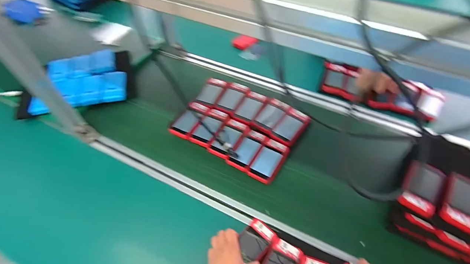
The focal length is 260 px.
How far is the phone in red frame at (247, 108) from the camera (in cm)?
77.1
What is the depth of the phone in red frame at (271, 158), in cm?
67.0
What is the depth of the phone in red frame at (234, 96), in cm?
80.1
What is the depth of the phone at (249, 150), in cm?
68.4
